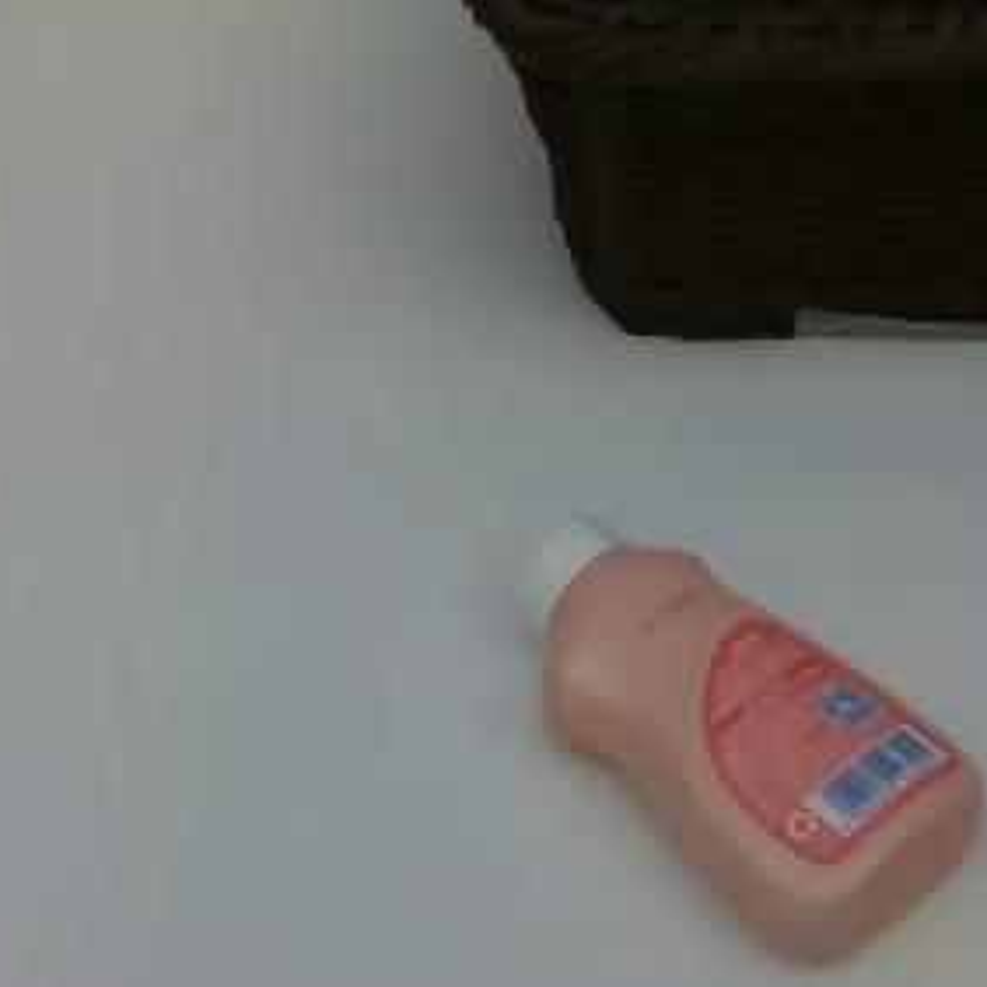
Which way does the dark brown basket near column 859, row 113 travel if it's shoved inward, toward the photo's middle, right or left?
left
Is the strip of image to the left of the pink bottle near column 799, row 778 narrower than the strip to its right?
no
